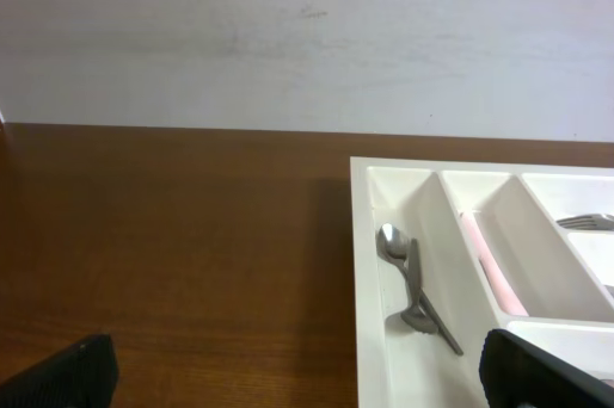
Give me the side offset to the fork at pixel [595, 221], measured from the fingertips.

Right by 30.9 cm

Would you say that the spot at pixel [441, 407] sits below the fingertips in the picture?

Yes

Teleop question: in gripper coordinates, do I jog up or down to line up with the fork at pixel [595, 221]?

Down

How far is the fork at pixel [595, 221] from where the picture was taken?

~40.4 cm

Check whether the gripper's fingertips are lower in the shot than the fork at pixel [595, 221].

Yes

